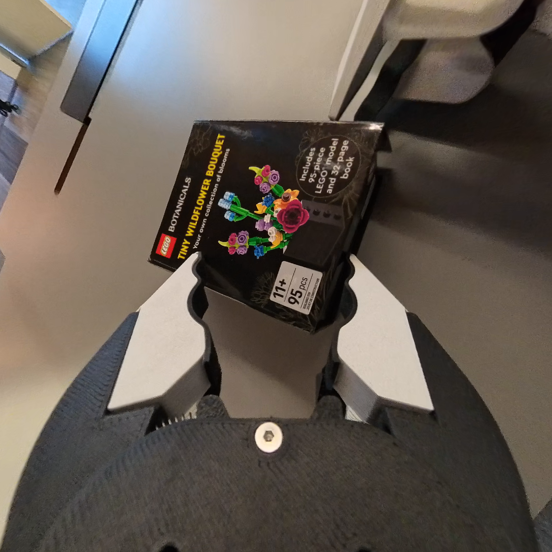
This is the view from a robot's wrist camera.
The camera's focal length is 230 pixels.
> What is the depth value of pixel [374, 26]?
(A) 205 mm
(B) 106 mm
(B)
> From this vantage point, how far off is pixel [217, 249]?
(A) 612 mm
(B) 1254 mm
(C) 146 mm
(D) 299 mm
(C)
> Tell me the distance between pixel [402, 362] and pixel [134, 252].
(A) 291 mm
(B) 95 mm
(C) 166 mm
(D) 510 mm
(A)
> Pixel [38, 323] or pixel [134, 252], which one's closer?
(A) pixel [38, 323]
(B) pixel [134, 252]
(B)
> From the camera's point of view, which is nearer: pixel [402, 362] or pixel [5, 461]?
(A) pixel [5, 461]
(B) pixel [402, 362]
(B)
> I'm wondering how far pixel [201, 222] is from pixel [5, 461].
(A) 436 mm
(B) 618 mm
(B)
